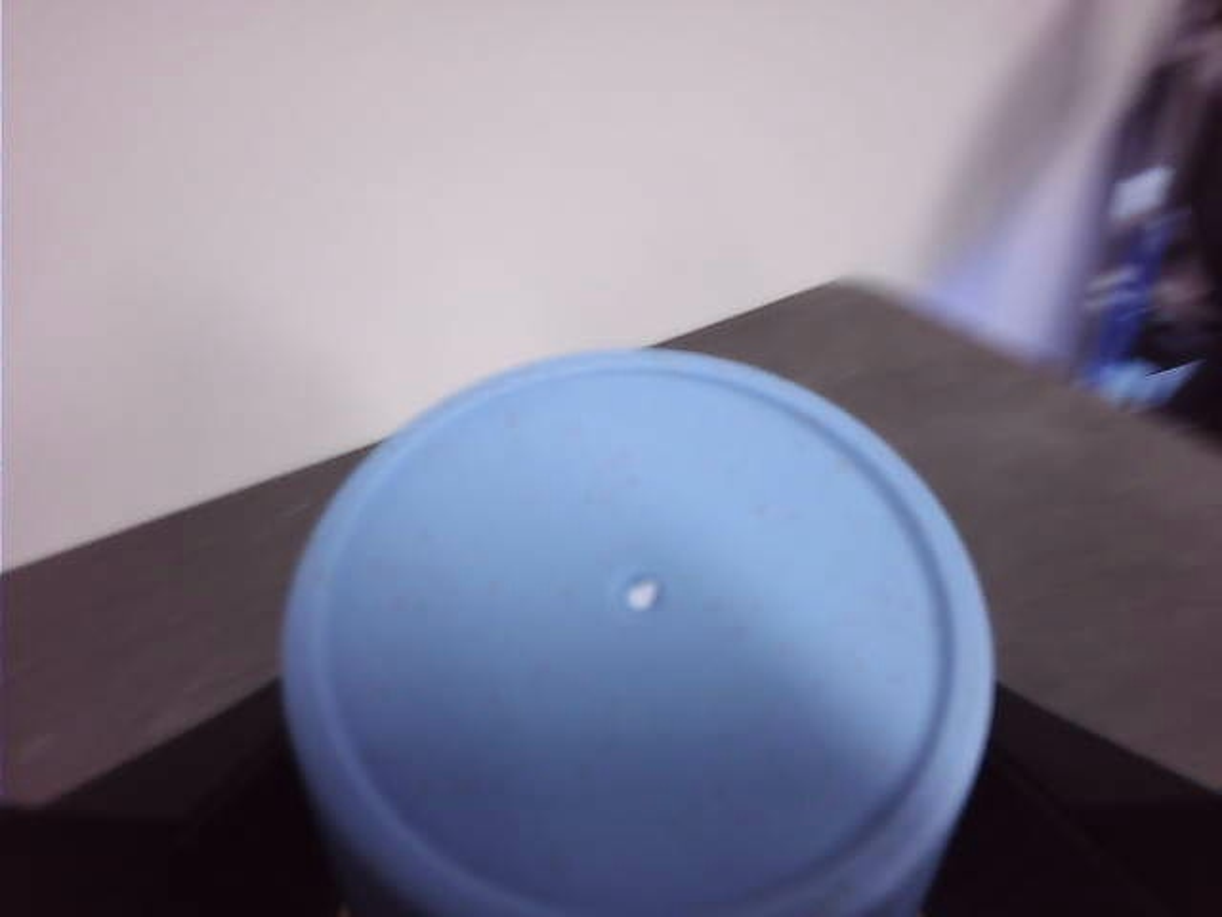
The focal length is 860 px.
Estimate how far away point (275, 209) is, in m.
0.670
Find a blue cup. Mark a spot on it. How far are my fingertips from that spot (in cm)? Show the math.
Where the fingertips would meet: pixel (624, 634), depth ≈ 13.3 cm
Blue cup: pixel (638, 629), depth ≈ 9.3 cm
Forward = object depth − fingertip depth = 9.3 − 13.3 = -4.0 cm
Right of the fingertips ≈ 0.2 cm
Down from the fingertips ≈ -0.9 cm
Straight-line distance = √(forward² + right² + down²) = √((-4.0)² + 0.2² + (-0.9)²) = 4.1 cm
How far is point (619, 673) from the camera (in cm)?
9.0
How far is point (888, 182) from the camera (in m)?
1.038
